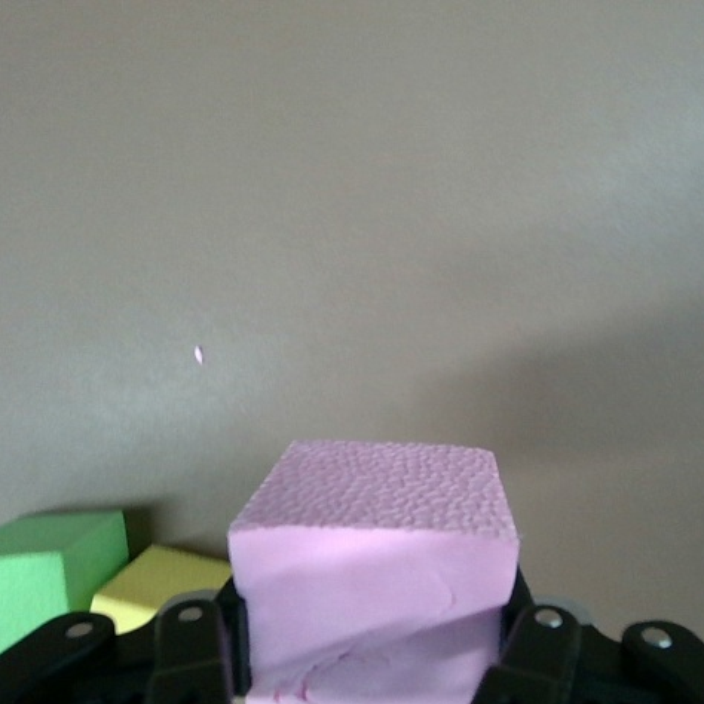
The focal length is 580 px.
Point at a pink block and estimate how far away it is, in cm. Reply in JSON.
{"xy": [375, 550], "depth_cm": 11.4}
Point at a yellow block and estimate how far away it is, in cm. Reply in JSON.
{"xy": [164, 572], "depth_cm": 29.6}
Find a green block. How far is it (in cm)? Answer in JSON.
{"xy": [37, 568], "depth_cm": 26.3}
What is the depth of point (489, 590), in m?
0.12
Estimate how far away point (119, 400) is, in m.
0.31
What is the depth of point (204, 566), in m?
0.31
